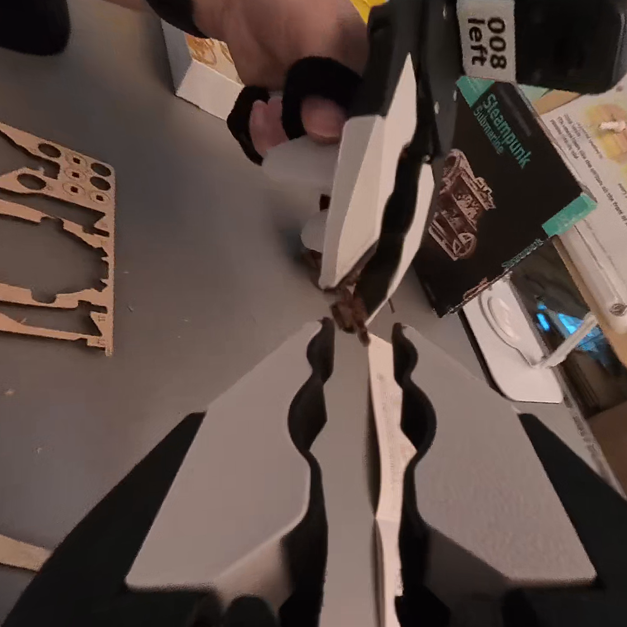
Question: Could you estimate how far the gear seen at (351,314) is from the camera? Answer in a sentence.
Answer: The depth of the gear seen at (351,314) is 7.0 inches.

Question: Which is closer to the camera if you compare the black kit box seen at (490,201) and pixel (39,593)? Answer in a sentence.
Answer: Between pixel (39,593) and the black kit box seen at (490,201), the nearer to the camera turns out to be pixel (39,593).

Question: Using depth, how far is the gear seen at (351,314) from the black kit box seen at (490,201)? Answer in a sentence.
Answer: The gear seen at (351,314) and the black kit box seen at (490,201) are 11.8 inches apart.

